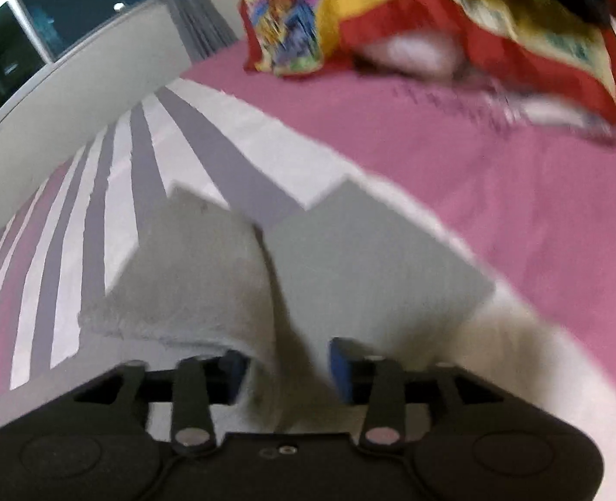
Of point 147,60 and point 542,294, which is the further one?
point 147,60

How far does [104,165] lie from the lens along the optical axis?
540mm

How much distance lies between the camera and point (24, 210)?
0.73 m

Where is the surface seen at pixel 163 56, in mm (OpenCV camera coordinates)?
(-811, -1136, 1484)

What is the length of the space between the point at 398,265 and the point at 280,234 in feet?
0.28

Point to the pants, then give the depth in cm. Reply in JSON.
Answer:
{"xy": [239, 284], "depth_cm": 18.4}

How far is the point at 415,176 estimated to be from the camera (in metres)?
0.23

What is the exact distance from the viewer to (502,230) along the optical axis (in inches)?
7.31

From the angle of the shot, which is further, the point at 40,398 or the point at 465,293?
the point at 40,398

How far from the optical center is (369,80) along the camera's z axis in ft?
1.23

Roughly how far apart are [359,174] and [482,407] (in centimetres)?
21.0

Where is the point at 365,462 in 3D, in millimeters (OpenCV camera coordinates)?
(11, 38, 48)

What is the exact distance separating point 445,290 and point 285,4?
22.27 inches

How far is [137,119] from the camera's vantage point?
70.7cm

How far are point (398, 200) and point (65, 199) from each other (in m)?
0.66

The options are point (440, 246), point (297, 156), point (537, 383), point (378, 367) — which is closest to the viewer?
point (378, 367)

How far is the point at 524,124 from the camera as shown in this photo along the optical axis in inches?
9.93

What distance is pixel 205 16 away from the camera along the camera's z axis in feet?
4.57
